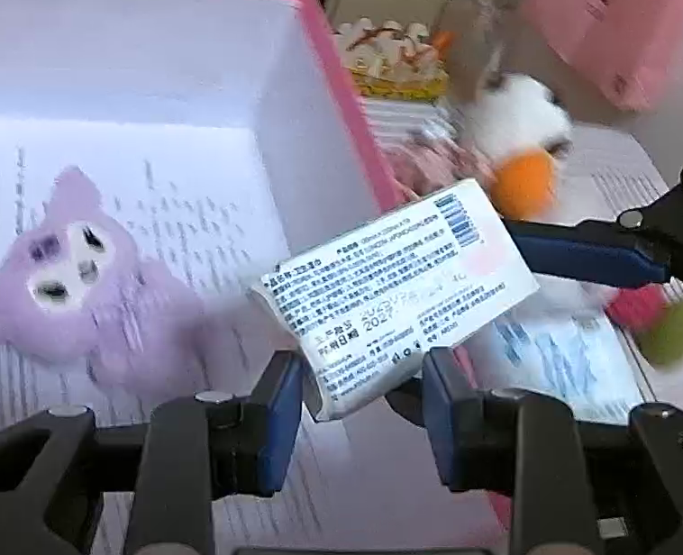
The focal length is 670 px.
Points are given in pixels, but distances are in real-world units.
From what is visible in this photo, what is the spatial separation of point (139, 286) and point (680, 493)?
25.3 cm

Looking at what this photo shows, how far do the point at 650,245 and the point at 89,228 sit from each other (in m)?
0.23

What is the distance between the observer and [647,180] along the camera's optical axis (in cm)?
54.9

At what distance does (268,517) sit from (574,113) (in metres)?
1.07

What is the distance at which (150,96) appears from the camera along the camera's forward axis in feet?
1.21

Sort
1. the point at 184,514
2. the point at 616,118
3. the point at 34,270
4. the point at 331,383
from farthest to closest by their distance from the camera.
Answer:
1. the point at 616,118
2. the point at 34,270
3. the point at 331,383
4. the point at 184,514

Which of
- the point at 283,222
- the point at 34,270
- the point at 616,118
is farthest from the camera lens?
the point at 616,118

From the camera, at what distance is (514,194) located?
39.6 cm

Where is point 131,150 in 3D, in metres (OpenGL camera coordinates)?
(-0.122, 0.071, -0.371)

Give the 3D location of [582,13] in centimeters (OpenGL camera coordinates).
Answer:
(40.0, 43.0, -100.4)

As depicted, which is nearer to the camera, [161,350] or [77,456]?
[77,456]

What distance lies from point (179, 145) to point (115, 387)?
0.542 feet

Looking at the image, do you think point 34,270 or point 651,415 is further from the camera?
point 34,270

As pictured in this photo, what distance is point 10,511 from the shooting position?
68 millimetres

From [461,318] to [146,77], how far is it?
261 millimetres

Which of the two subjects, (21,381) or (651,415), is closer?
(651,415)

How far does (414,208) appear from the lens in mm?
180

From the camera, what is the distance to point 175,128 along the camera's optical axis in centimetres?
39.2

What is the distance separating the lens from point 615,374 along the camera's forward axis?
15.00 inches

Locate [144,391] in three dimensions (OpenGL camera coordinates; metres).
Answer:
(-0.085, -0.050, -0.282)

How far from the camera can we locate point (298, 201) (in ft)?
1.16

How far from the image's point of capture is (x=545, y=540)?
0.215 ft

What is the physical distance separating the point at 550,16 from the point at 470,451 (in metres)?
1.13
